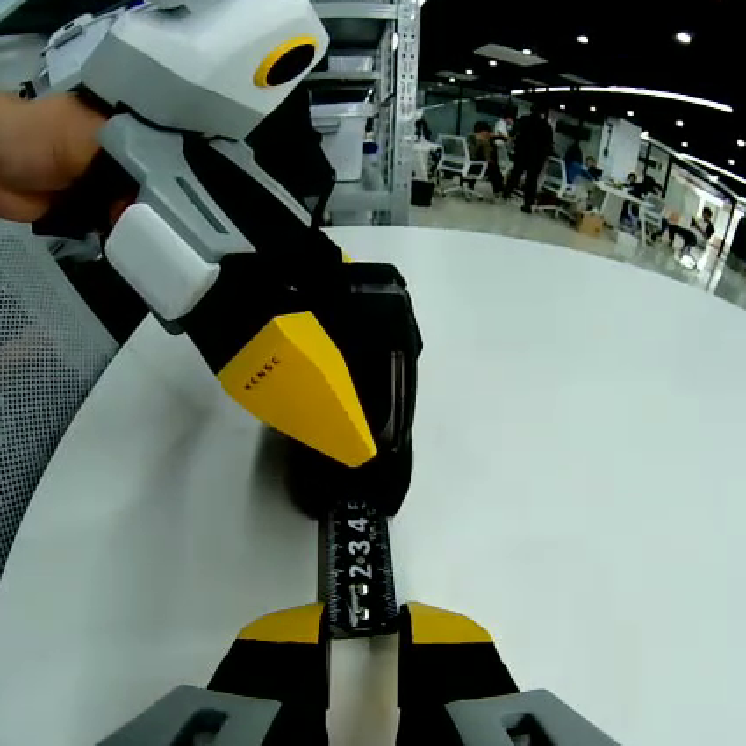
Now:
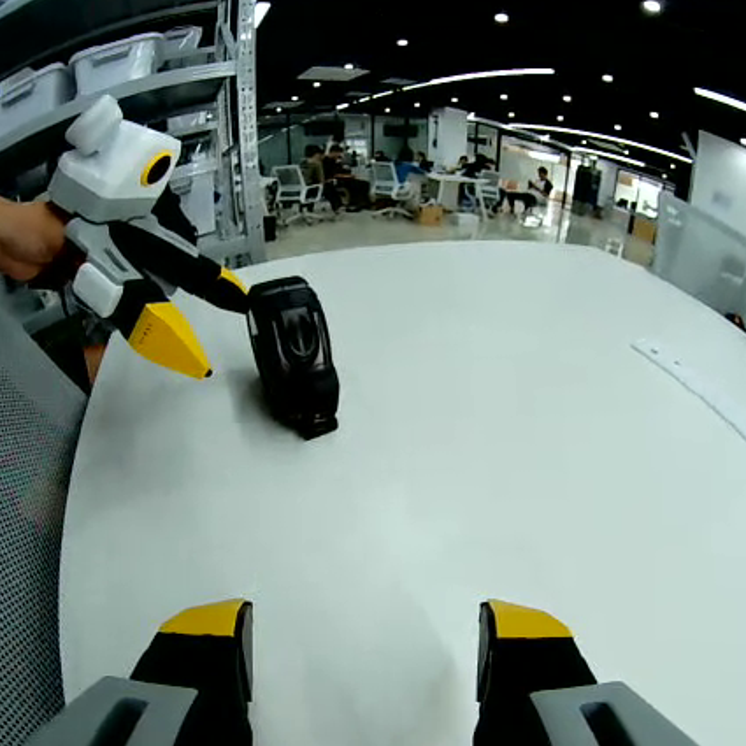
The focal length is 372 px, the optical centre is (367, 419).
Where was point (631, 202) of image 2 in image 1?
out of view
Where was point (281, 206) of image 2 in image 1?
[442, 175]
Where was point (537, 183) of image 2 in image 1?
[700, 223]
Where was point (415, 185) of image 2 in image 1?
[581, 189]
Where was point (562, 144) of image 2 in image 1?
[729, 190]
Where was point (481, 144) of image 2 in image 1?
[651, 167]
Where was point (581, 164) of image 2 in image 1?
[744, 216]
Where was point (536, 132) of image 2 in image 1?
[705, 170]
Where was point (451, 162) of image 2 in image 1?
[620, 176]
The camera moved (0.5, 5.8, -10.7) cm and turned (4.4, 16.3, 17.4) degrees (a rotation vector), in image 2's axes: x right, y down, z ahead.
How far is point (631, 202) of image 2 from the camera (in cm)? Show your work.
Match in image 1: out of view, so can't triangulate
Depth: about 408.4 cm
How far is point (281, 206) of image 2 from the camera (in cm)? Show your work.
Match in image 1: (442, 175)
Lens distortion: too large to triangulate
Depth: about 390.7 cm
